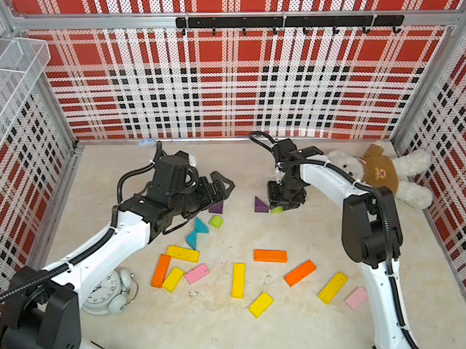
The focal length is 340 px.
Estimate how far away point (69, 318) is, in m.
0.43
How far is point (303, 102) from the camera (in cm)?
118.3
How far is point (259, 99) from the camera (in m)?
1.17
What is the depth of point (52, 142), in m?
1.18
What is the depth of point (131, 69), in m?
1.05
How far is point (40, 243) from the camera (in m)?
1.03
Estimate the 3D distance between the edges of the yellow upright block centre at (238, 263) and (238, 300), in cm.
9.4
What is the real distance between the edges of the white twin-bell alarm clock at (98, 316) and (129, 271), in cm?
12.4
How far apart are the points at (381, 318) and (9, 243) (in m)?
0.92
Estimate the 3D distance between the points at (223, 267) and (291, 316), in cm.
21.1
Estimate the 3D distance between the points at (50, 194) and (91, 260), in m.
0.76
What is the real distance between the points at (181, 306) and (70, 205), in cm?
48.3
